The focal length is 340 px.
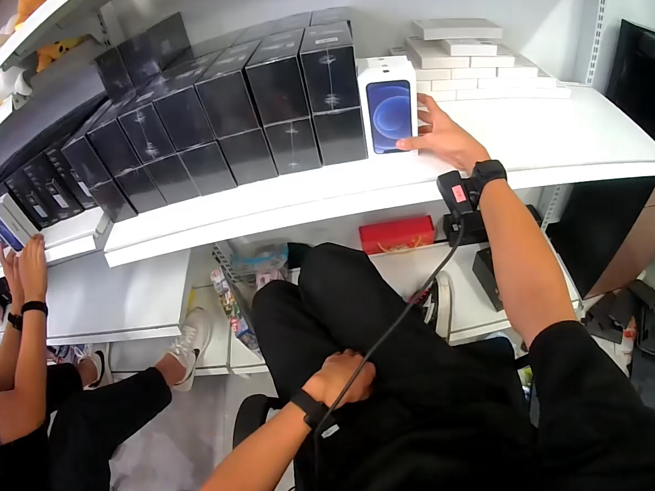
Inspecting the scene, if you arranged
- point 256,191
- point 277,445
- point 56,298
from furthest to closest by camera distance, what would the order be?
1. point 56,298
2. point 256,191
3. point 277,445

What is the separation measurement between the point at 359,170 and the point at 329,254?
19.3cm

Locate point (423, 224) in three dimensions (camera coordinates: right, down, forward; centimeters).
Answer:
(32.5, -7.3, 111.3)

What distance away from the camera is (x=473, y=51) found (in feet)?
1.832

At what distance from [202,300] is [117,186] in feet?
2.390

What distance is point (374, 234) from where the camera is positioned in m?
1.167

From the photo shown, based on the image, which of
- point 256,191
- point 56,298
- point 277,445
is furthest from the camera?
point 56,298

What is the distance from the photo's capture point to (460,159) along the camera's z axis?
1.480 ft

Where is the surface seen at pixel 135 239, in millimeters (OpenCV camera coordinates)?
(-343, -15, 532)

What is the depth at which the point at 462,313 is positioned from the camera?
1.008 metres

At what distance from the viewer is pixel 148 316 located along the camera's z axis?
0.838 metres

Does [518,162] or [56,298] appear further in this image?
[56,298]

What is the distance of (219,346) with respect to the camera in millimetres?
1086

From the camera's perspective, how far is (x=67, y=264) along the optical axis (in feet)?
3.134

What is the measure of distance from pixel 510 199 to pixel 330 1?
1026mm

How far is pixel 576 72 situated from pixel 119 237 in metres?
1.216

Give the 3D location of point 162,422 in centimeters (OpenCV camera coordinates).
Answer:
(-70.5, 70.8, 113.5)

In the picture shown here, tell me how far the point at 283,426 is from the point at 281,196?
1.070 ft

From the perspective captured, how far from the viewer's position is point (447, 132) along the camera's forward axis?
1.502 feet

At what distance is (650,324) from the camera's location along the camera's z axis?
86.9cm

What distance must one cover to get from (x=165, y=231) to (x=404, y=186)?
38.8 cm

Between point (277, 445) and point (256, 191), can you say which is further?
point (256, 191)

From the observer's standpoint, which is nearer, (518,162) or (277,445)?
(277,445)
